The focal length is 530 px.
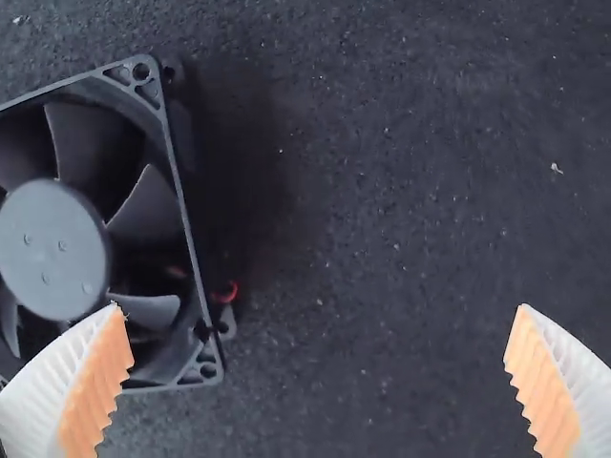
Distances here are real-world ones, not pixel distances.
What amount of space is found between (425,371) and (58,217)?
13.4 centimetres

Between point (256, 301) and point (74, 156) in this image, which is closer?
point (74, 156)

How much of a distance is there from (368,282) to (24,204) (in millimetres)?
112

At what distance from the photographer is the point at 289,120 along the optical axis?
0.515ft

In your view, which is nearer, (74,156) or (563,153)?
(74,156)

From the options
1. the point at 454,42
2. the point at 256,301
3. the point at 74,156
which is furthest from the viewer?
the point at 256,301

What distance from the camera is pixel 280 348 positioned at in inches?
7.04

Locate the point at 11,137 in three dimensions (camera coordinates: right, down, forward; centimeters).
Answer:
(-8.8, -3.0, 12.7)

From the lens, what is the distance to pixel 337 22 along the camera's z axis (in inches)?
5.84

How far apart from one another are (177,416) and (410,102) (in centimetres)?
14.2

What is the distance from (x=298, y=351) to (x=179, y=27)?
116mm

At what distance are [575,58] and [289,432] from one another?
0.17 meters

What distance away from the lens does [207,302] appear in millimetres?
139

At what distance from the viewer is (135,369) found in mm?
146

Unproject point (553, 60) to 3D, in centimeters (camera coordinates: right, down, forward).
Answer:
(8.1, -6.1, 15.1)

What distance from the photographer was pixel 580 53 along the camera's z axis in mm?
149

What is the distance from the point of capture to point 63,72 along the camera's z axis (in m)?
0.15

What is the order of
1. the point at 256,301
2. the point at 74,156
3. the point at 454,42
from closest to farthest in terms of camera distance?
the point at 74,156 → the point at 454,42 → the point at 256,301

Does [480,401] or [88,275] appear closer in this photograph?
[88,275]

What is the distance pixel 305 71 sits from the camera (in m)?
0.15

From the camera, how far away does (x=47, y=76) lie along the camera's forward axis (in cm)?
15.0

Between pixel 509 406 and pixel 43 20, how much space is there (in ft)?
0.75

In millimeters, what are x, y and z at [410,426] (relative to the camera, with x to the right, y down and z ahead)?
(38, 72, 190)
